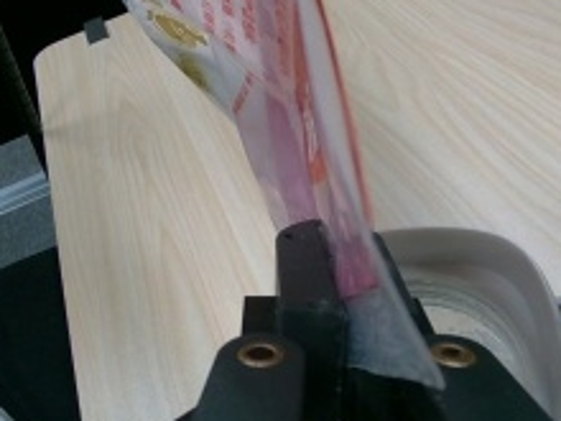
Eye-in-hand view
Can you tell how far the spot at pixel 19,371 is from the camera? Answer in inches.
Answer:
15.1 in.
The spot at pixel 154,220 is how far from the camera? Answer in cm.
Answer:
34.8 cm.
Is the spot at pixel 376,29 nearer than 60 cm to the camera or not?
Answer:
Yes.
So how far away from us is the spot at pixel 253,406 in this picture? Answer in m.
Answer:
0.063 m.
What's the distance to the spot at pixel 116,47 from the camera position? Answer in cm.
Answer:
51.0 cm.
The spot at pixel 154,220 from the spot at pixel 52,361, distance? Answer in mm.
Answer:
140 mm.
